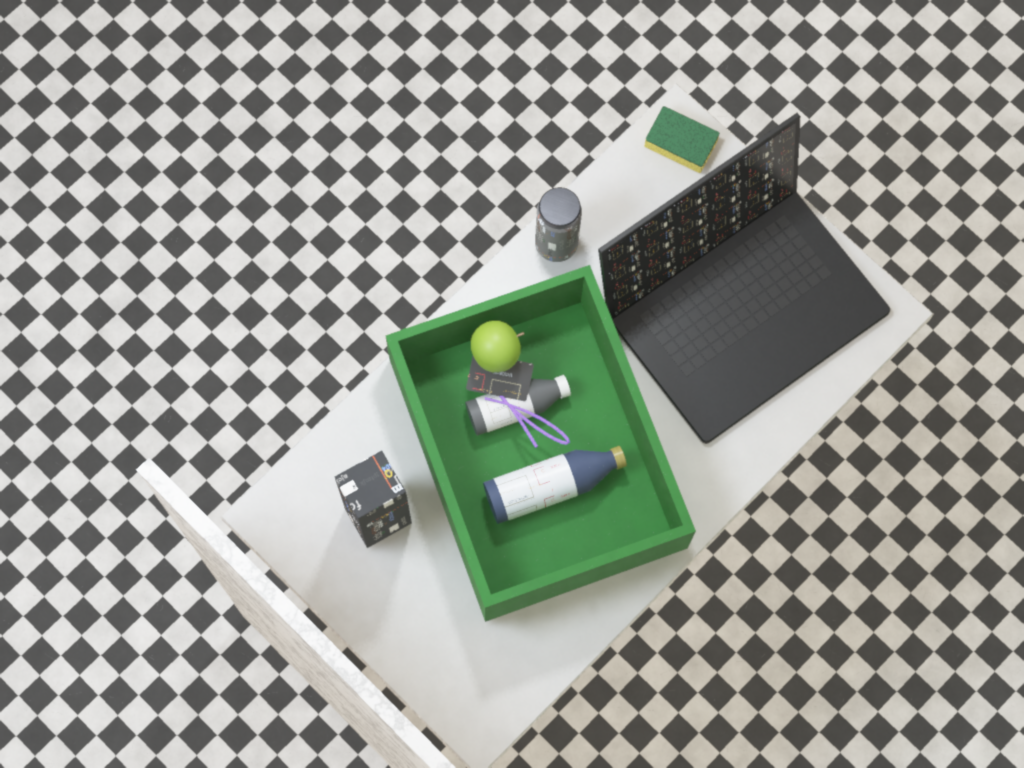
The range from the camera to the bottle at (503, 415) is 2.84 m.
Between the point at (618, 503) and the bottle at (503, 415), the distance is 0.20 m.
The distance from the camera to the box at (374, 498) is 2.65 m.
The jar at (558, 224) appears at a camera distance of 2.80 m.
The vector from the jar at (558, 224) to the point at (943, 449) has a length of 1.10 m.
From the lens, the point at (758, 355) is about 2.90 m away.
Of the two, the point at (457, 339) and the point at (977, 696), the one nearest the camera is the point at (457, 339).
